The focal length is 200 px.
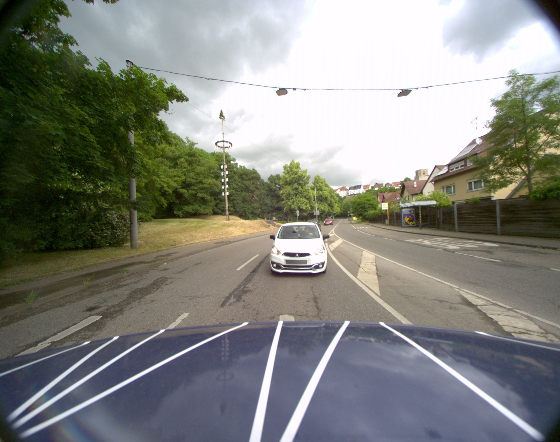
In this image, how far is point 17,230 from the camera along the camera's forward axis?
21.4ft

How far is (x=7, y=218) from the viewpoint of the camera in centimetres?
569

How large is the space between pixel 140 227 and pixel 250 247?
6855 millimetres

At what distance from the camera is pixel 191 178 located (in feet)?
118

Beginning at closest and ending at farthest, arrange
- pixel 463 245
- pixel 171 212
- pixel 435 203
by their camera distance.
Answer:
pixel 463 245
pixel 435 203
pixel 171 212

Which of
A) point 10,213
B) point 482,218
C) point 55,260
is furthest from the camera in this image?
point 482,218

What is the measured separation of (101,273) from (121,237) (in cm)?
526

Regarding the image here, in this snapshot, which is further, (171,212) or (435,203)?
(171,212)

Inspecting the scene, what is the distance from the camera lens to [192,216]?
41.0 meters

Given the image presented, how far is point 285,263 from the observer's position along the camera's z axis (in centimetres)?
522

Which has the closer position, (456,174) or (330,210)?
(456,174)

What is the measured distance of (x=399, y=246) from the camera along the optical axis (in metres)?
11.3

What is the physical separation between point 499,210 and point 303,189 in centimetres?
3563

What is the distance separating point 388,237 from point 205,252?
13.6 metres

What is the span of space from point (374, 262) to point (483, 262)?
3696mm

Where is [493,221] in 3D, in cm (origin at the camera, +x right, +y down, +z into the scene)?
(1259, -11, 1165)

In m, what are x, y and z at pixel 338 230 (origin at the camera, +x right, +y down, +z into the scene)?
(7.50, 1.01, 25.80)

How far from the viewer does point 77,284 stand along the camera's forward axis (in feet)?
18.0

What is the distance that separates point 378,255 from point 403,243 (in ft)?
16.7

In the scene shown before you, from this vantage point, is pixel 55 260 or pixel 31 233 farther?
pixel 55 260

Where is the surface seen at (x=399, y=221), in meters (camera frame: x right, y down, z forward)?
(15.47, -0.20, 25.76)

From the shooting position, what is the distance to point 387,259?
26.1 ft

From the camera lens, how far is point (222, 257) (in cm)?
936
